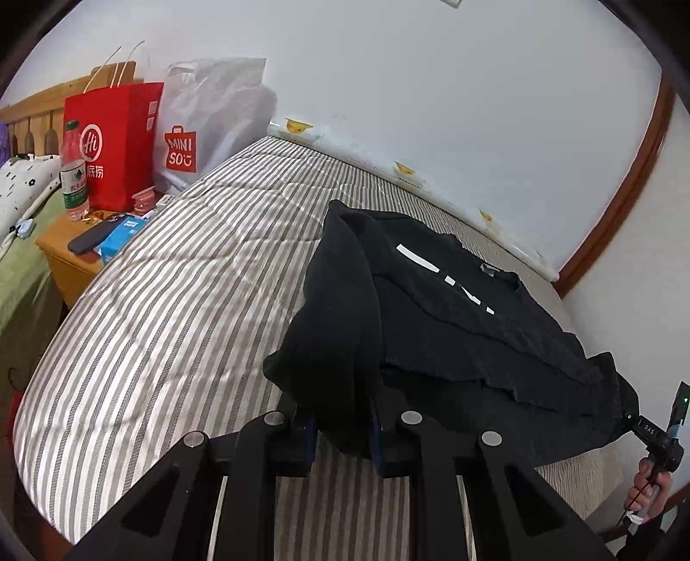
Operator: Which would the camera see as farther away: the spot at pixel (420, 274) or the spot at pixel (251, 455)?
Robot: the spot at pixel (420, 274)
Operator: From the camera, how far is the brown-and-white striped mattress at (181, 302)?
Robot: roughly 0.159 m
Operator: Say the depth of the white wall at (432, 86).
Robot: roughly 0.401 m
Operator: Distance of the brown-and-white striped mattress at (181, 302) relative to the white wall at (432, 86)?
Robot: roughly 0.597 m
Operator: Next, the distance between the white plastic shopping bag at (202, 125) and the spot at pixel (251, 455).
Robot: roughly 0.528 m
